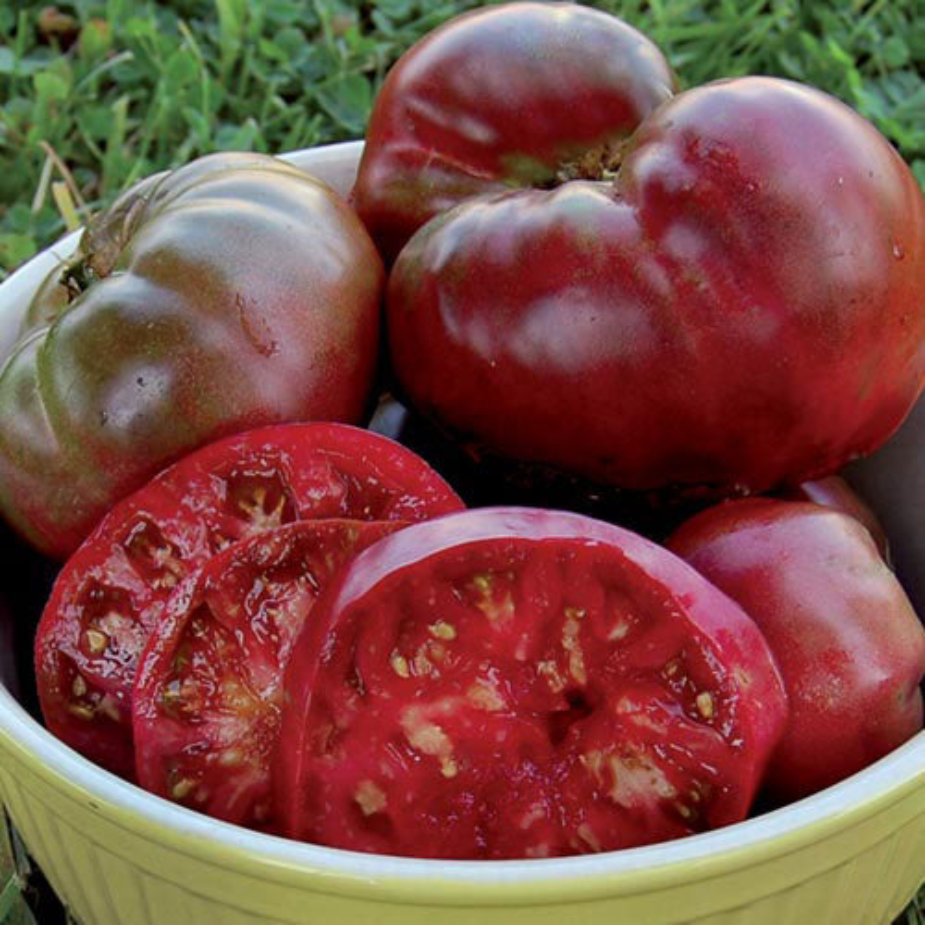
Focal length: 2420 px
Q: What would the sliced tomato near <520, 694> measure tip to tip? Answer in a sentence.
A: I make the sliced tomato near <520, 694> about 10.2 centimeters.
